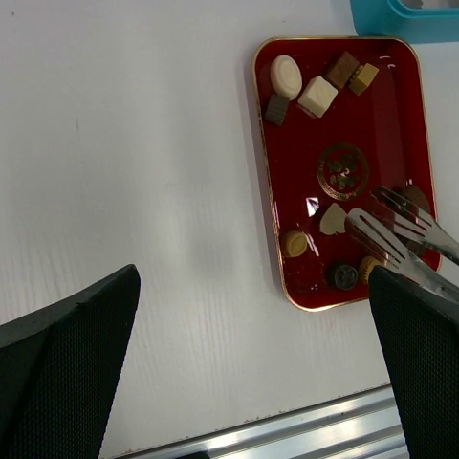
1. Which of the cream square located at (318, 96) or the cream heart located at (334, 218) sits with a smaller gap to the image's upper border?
The cream square.
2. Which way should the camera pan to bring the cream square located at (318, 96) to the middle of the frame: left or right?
Right.
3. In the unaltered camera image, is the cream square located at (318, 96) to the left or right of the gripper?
Right.
